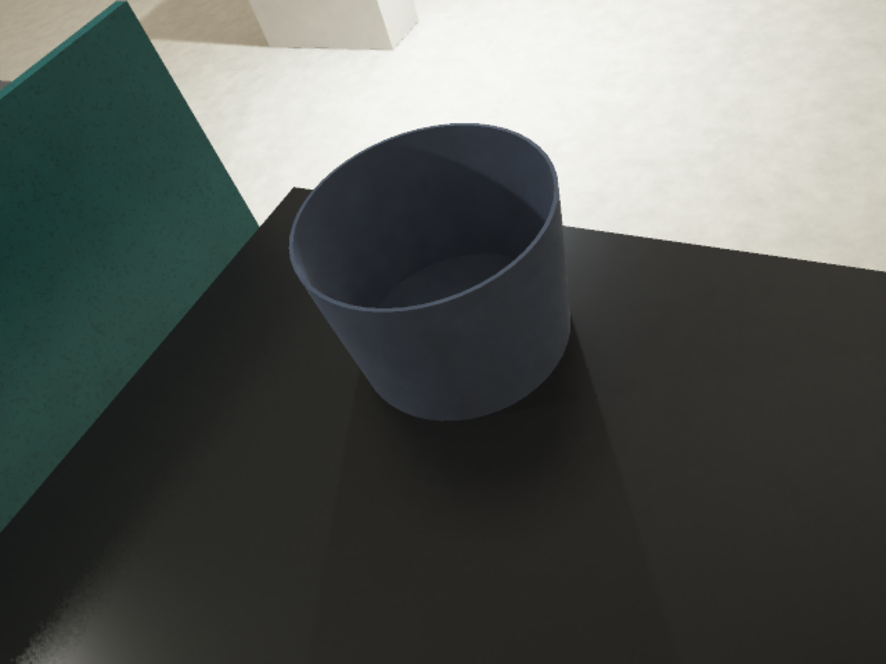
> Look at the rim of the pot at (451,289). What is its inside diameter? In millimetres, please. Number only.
242
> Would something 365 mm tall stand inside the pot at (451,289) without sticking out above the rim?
Nope.
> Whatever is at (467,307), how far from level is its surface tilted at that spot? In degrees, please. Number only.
87
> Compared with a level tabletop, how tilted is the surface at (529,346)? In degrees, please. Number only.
86
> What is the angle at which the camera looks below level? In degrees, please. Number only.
47
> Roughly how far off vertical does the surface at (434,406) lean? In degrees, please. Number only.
4
